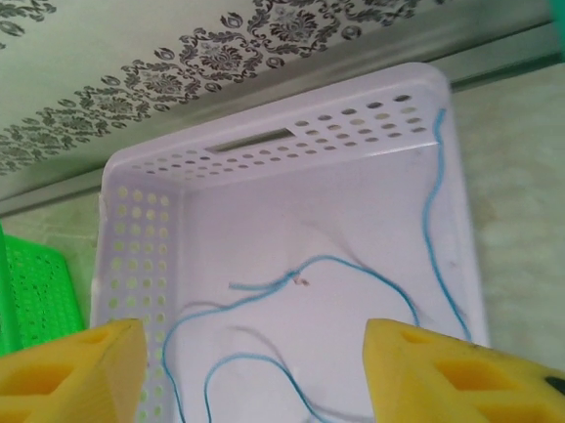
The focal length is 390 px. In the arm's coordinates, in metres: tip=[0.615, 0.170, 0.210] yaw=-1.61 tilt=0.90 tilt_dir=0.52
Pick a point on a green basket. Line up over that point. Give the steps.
Green basket: at (8, 300)
Going straight down, the gripper lands at: (415, 316)
Offset right in the image ≈ -0.312 m
Offset up in the image ≈ 0.011 m
Image right, in the arm's axes = (cos(yaw), sin(yaw)) = (cos(-1.61), sin(-1.61)) = (-0.039, -0.999)
Image up, in the arm's axes = (-sin(yaw), cos(yaw)) = (0.999, -0.039)
Move = offset right * image right + offset up * image up = -0.312 * (-0.039, -0.999) + 0.011 * (0.999, -0.039) = (0.023, 0.311) m
Target = tip + move = (0.615, 0.170) + (0.023, 0.311) = (0.638, 0.481) m
Length of the move = sqrt(0.023^2 + 0.311^2) = 0.312 m
Lined up already (within 0.02 m)? 0.312 >= 0.02, so no
